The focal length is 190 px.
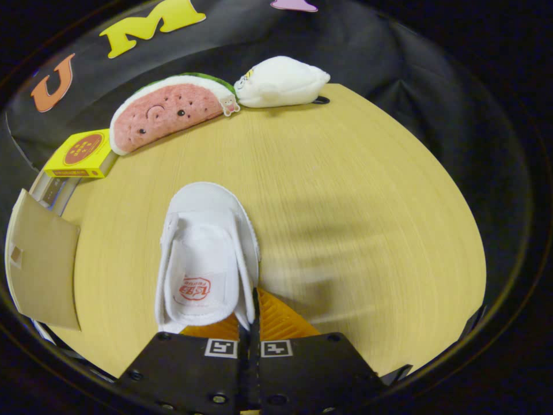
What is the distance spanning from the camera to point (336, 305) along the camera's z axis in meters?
0.143

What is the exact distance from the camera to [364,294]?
0.146 metres

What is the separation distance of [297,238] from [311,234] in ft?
0.053

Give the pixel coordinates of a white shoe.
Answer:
(207, 248)

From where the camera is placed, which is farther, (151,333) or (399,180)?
(399,180)

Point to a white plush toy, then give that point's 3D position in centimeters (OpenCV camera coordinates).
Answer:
[282, 82], at (1.9, -25.8, 25.9)

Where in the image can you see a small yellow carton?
[80,155]

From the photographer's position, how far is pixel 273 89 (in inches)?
10.71

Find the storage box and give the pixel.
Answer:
(54, 193)

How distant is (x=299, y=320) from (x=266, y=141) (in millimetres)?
276

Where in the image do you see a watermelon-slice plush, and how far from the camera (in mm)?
(167, 112), 263 mm

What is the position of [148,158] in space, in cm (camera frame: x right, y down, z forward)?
(-25.2, -11.6, 29.3)

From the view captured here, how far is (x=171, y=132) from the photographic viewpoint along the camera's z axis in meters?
0.321

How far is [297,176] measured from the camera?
0.233 meters

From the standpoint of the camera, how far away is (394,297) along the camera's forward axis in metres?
0.139

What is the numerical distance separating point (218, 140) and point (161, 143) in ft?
0.473

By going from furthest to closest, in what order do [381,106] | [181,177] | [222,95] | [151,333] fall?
1. [381,106]
2. [222,95]
3. [181,177]
4. [151,333]

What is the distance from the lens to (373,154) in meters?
0.249

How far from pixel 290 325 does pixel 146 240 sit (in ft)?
0.676

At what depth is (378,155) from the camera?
24.7 centimetres

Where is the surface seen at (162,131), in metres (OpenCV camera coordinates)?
(-0.223, -0.180, 0.292)

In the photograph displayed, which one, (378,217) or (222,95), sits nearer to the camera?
(378,217)
